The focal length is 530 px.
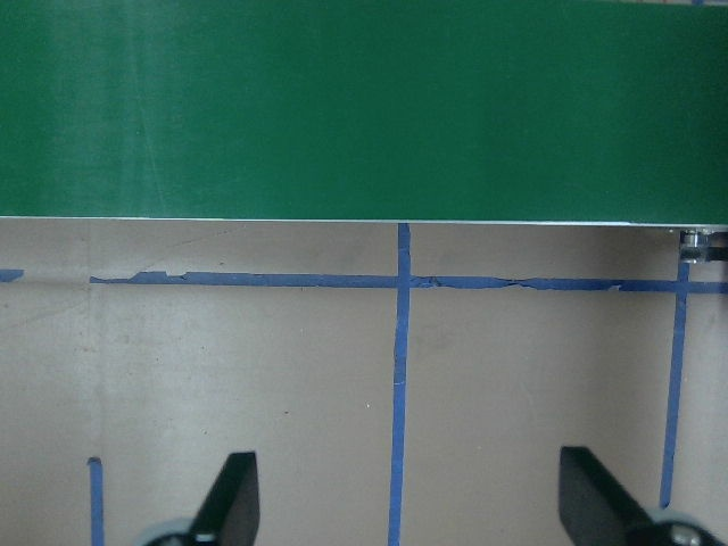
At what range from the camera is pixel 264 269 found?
0.43 meters

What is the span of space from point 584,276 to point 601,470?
33.7cm

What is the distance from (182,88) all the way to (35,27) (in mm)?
101

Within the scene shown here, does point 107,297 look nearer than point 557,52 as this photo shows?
No

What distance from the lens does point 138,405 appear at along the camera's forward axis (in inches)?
16.96

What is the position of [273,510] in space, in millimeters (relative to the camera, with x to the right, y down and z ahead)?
(-78, 200, 445)

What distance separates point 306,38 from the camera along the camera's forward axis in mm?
349

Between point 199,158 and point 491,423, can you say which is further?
point 491,423

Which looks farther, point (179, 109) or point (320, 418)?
point (320, 418)

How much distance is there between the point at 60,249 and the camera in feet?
1.36

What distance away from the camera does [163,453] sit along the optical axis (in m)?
0.44

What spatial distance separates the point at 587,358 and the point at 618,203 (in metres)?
0.15

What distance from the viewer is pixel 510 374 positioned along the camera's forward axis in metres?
0.45

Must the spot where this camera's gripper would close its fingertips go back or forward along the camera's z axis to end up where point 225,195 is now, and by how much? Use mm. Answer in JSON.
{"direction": "forward", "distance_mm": 191}

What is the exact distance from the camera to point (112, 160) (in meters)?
0.35

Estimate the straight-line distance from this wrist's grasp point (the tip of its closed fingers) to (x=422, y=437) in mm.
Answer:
300

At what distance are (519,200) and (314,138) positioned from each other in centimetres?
14.5

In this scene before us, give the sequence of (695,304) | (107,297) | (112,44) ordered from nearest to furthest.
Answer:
(112,44) < (107,297) < (695,304)

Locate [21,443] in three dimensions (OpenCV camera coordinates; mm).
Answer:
(-281, 138, 428)

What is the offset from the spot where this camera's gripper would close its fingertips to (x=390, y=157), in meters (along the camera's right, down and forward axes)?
(0.005, -0.135, 0.195)

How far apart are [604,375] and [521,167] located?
0.21 meters

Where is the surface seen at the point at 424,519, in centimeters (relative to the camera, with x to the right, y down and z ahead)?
(5.0, 21.1, 45.4)

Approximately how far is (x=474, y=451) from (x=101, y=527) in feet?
1.04

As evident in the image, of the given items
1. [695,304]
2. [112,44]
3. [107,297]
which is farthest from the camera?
[695,304]

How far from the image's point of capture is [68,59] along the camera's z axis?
0.34m

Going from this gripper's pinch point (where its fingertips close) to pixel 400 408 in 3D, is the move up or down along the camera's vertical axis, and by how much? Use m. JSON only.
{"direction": "down", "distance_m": 0.056}

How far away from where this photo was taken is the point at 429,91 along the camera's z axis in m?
0.35
